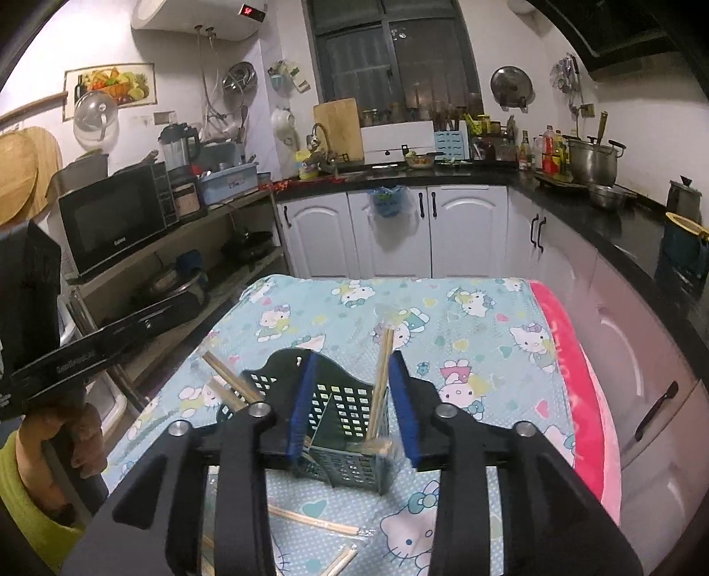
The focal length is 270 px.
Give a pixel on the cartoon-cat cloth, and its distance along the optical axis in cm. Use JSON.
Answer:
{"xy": [465, 318], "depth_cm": 49.7}

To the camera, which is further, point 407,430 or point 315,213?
point 315,213

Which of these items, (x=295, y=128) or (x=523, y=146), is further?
(x=295, y=128)

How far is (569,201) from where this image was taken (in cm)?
57.3

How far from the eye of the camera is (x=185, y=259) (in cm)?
107.2

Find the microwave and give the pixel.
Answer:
[114, 216]

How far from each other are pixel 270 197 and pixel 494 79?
1.613 metres

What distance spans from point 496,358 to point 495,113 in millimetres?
1696

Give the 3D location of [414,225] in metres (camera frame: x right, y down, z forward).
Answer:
(0.319, -0.334, 1.334)

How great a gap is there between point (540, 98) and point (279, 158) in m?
1.824

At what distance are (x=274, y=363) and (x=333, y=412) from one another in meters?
0.083

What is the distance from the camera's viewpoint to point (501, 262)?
1281 mm

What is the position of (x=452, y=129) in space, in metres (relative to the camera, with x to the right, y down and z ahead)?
(0.653, -1.052, 1.456)

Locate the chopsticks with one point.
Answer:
[381, 381]

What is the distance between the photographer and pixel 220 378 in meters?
0.456

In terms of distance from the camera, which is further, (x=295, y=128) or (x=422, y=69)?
(x=295, y=128)

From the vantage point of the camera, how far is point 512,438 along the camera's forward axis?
61mm

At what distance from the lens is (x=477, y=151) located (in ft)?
4.653

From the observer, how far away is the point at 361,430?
296 mm

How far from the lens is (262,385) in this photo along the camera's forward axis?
304 mm
